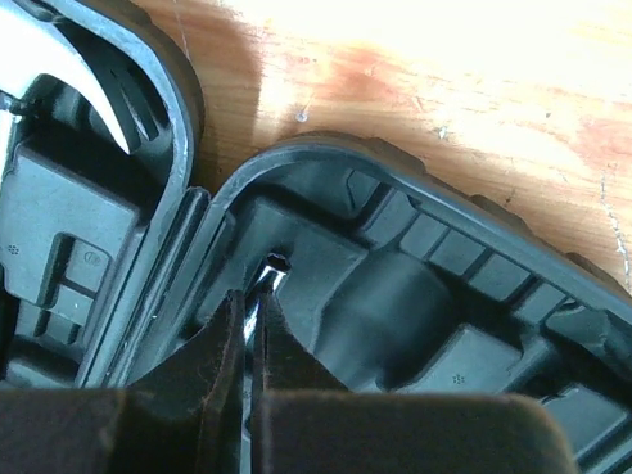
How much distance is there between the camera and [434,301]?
154mm

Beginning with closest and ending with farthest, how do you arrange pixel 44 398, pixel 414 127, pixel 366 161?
pixel 44 398, pixel 366 161, pixel 414 127

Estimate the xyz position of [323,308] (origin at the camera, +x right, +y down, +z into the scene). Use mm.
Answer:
(2, 23, 159)

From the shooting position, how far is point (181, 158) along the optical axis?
11.8 cm

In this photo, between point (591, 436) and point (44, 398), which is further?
point (591, 436)

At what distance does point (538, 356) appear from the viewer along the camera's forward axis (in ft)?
0.503

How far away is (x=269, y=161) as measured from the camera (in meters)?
0.118

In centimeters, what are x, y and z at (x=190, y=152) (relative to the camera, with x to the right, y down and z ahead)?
(-3.0, -2.0, 11.8)

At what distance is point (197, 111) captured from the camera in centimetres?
12.4

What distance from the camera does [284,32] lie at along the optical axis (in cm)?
13.2

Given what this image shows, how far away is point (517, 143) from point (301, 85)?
0.202ft

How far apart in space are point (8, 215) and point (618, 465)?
198 millimetres

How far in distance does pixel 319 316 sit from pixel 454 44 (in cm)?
8.7

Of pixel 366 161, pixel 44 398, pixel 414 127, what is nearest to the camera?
pixel 44 398

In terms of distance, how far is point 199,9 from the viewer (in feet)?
0.428

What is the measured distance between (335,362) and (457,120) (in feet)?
0.284

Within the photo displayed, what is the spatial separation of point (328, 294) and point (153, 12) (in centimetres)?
9.5

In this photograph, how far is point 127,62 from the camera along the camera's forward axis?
0.124m

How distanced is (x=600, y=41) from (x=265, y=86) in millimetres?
85

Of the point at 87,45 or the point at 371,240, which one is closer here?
the point at 87,45

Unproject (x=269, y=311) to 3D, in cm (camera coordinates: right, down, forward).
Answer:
(-1.2, 1.9, 12.4)

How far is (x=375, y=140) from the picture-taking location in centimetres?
14.0
